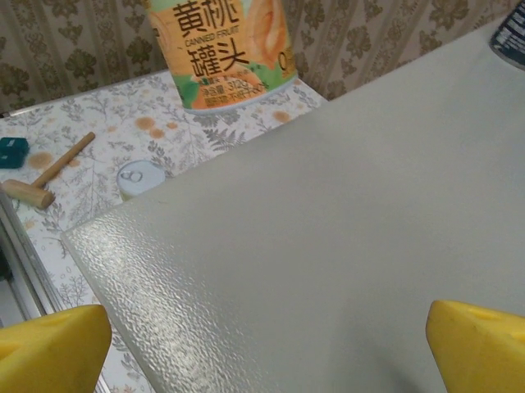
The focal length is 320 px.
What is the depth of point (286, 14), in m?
0.832
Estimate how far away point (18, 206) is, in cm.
51.0
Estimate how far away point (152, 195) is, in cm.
15.1
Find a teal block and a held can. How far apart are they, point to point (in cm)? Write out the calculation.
Teal block: at (12, 151), depth ≈ 54.5 cm
Held can: at (221, 49), depth ≈ 15.4 cm
Difference across the image ≈ 41.4 cm
Depth difference = 54.5 - 15.4 = 39.1 cm
Total distance = sqrt(difference across the image^2 + depth difference^2) = sqrt(41.4^2 + 39.1^2) = 56.9 cm
